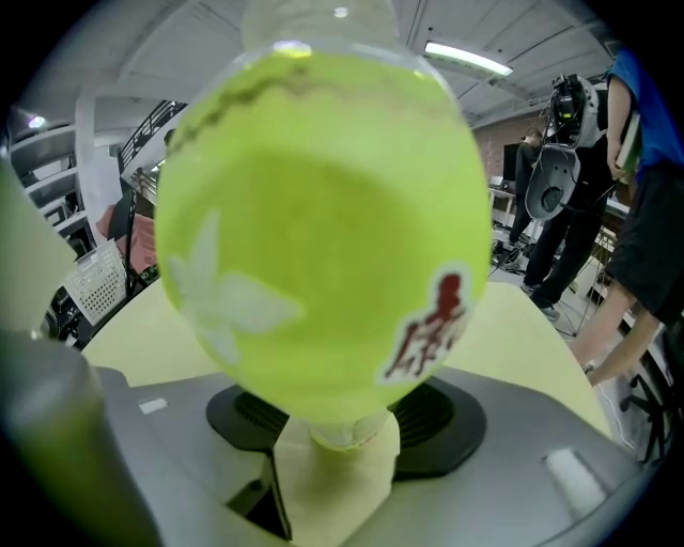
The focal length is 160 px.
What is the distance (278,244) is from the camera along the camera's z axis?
0.170ft

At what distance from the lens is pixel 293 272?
0.05 m
